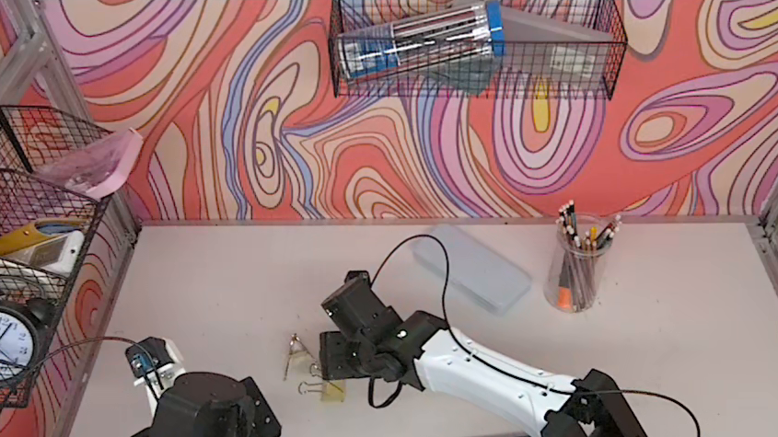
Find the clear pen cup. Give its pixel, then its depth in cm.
(577, 258), 101.5 cm
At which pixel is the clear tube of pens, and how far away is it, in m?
(477, 28), 0.798 m
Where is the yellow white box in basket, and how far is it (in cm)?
(53, 243), 75.9 cm
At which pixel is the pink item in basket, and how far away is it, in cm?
(97, 166), 78.9 cm
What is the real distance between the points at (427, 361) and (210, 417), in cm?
26.7
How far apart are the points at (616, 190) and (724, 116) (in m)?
0.212
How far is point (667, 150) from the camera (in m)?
1.158
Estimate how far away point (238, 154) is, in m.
1.151
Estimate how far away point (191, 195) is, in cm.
121.9
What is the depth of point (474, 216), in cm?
126.6
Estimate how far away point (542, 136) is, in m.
1.140
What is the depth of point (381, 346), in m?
0.761
